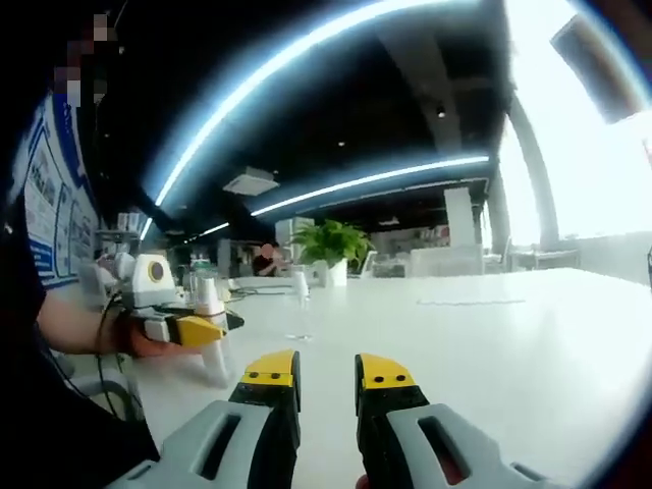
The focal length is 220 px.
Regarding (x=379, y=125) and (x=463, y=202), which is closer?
(x=379, y=125)

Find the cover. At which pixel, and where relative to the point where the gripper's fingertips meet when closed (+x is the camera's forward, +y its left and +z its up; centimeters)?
(207,291), offset (5.2, 13.4, 1.7)

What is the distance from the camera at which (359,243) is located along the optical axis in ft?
3.23

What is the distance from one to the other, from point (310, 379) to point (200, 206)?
5509mm

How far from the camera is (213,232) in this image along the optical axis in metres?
5.34

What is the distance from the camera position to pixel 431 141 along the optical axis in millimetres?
2876

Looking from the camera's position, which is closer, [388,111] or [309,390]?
[309,390]

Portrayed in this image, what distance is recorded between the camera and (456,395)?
139 mm

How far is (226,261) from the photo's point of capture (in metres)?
5.26

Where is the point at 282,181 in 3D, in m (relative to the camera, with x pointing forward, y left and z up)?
(4.075, 1.040, 1.407)

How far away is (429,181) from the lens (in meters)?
4.29

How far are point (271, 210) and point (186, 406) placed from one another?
18.094ft

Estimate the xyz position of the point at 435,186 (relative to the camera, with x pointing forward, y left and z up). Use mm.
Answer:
(4563, -2374, 1545)

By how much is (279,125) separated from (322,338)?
298.2 centimetres

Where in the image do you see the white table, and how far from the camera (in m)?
(490, 346), 0.213 m

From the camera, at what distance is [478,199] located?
457.4cm

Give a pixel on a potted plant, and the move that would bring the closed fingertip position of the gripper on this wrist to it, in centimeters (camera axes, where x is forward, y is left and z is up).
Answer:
(331, 245), offset (82.1, 2.6, 8.7)

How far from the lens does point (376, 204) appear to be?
5.27 meters

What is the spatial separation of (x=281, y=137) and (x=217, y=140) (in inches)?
39.01

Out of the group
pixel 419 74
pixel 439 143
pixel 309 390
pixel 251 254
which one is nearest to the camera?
pixel 309 390
